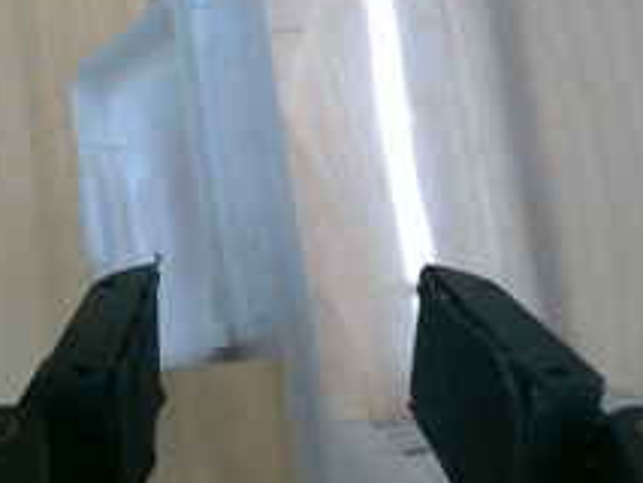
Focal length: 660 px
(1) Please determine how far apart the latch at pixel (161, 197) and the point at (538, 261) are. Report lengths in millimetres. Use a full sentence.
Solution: A straight line from the latch at pixel (161, 197) to the point at (538, 261) would be 119 millimetres long.
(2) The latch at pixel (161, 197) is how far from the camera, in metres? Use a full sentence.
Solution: The latch at pixel (161, 197) lies at roughly 0.133 metres from the camera.
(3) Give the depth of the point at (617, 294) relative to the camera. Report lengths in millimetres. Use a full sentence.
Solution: The point at (617, 294) has a depth from the camera of 203 millimetres.
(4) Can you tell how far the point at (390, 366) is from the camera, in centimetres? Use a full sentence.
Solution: In camera coordinates, the point at (390, 366) has a depth of 19.5 centimetres.
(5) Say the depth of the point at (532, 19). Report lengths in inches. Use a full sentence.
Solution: The z-distance from the camera to the point at (532, 19) is 8.3 inches.
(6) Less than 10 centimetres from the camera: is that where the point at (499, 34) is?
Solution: no
